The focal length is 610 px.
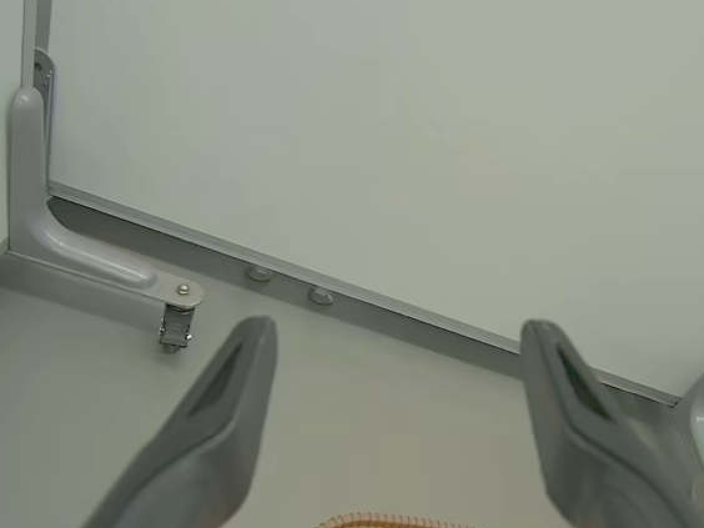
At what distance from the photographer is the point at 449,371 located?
862 mm

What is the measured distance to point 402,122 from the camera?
69.1 centimetres

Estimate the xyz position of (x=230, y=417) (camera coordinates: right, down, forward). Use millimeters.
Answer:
(-16, 20, 81)

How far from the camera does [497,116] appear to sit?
67.8 centimetres

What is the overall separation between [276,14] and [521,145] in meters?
0.30

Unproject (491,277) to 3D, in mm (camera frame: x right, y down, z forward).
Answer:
(183, 17, 790)

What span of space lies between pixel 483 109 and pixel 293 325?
1.218 feet

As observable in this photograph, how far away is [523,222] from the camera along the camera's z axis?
74.4 cm

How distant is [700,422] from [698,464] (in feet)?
0.22

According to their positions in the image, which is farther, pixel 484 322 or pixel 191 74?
pixel 484 322

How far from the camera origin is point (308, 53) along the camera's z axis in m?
0.66

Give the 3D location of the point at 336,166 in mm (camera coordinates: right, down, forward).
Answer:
(-16, -114, 726)

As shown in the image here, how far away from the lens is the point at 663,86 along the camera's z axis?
25.43 inches

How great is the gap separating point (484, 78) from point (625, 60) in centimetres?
14.7

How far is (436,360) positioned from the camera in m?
0.88

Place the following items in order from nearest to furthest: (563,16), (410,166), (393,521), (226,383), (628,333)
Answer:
1. (226,383)
2. (393,521)
3. (563,16)
4. (410,166)
5. (628,333)

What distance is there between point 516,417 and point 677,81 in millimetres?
466

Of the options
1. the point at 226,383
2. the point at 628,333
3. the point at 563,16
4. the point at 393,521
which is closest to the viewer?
the point at 226,383

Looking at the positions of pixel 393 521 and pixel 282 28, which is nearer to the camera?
pixel 393 521

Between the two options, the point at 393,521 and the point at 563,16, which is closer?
the point at 393,521

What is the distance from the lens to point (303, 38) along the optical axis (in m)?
0.65

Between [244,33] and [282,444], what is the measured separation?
17.41 inches

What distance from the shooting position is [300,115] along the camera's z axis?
2.285 feet
